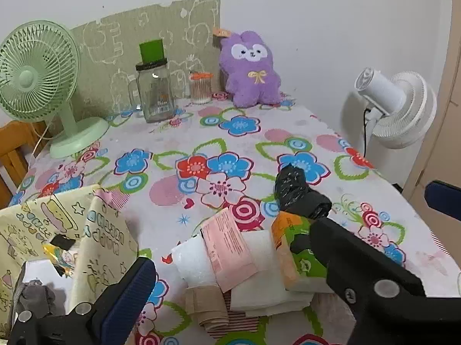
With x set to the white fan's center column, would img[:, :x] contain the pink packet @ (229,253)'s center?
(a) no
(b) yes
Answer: (b) yes
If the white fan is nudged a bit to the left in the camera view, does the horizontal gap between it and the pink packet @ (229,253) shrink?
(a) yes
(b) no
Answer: (a) yes
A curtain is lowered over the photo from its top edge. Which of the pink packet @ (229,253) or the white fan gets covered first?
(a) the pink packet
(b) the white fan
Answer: (b) the white fan
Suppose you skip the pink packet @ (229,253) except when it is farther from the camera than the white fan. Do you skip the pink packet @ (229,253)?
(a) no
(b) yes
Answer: (b) yes
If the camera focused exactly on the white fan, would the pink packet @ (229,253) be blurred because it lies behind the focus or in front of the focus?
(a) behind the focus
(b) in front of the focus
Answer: (b) in front of the focus
